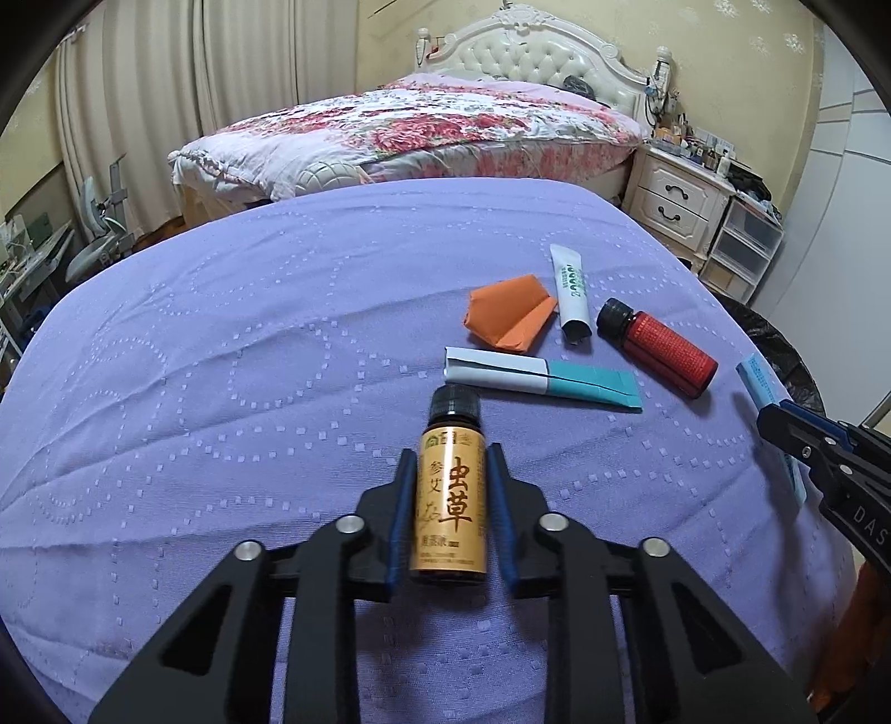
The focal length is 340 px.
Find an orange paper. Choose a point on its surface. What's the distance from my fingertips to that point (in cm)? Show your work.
Where the fingertips would meet: at (449, 463), depth ≈ 13.1 cm
Orange paper: at (505, 312), depth ≈ 16.3 cm
Forward = object depth - fingertip depth = 16.3 - 13.1 = 3.2 cm
Right of the fingertips ≈ 2.7 cm
Down from the fingertips ≈ -6.5 cm
Total distance = √(forward² + right² + down²) = √(3.2² + 2.7² + (-6.5)²) = 7.7 cm
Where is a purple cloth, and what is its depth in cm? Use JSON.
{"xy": [221, 390], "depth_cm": 14.3}
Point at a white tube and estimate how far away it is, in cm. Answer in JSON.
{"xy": [567, 262], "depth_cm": 20.5}
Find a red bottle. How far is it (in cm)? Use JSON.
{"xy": [635, 333], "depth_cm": 15.5}
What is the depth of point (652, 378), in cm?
15.5
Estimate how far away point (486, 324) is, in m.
0.156
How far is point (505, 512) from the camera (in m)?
0.084
